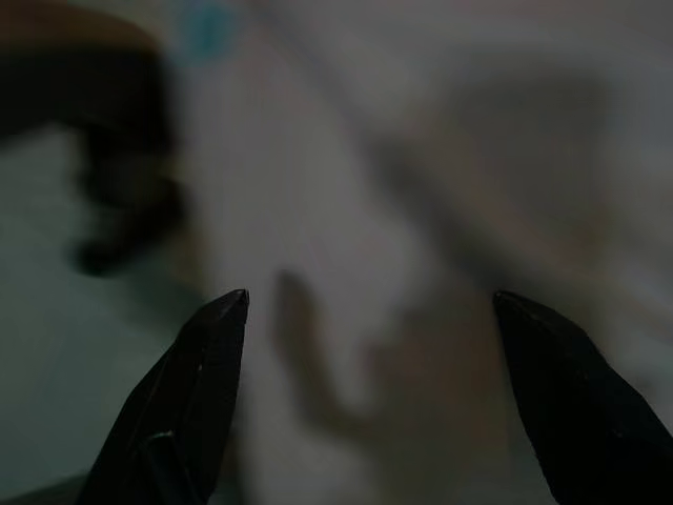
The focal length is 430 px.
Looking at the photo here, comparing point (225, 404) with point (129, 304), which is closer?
point (225, 404)

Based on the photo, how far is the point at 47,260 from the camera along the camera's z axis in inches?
33.30

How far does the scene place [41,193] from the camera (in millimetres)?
804

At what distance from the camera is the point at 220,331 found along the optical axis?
9.1 cm

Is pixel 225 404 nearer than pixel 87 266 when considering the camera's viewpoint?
Yes

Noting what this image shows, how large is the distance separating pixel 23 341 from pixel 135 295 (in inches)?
9.95

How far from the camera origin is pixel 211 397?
8.2 centimetres

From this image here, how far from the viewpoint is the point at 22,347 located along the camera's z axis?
86.8 cm

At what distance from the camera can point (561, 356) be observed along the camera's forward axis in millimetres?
81

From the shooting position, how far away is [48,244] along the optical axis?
81.3cm

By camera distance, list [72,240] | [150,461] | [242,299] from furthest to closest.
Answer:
1. [72,240]
2. [242,299]
3. [150,461]

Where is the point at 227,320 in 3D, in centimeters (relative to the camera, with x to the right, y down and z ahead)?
(-2.5, 1.7, 9.8)

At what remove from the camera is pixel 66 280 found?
869 mm

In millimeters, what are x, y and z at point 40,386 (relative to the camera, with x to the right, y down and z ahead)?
(-603, 284, 862)

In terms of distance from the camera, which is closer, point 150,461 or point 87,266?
point 150,461

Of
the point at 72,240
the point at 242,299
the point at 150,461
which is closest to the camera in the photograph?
the point at 150,461

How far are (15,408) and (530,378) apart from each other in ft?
3.474

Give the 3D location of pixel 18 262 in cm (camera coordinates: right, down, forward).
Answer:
(-64.2, 3.1, 85.3)

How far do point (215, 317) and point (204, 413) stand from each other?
0.072ft

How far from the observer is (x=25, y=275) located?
2.831 ft

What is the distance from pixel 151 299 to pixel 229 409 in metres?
0.845

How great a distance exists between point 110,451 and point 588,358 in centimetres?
8.5
